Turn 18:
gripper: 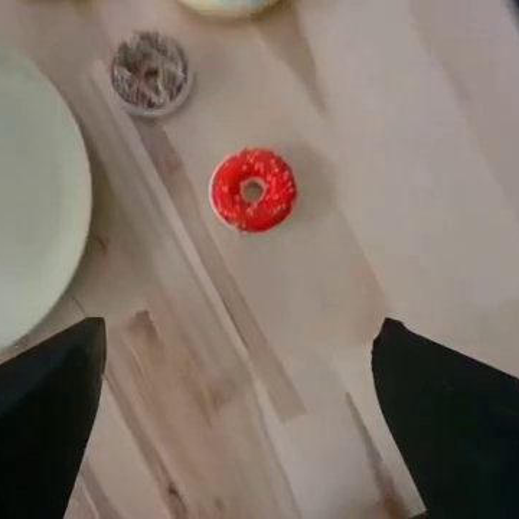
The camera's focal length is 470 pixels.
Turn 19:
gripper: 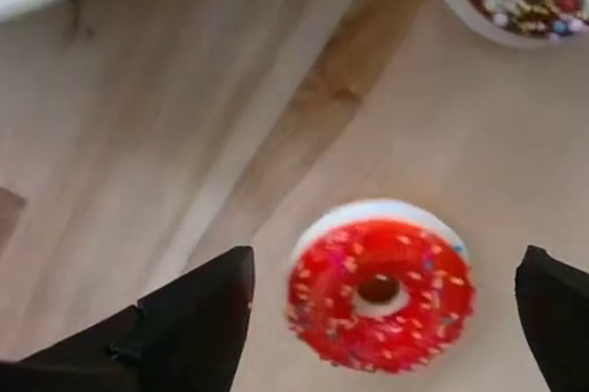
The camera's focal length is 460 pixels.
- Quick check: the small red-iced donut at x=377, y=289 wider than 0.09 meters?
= no
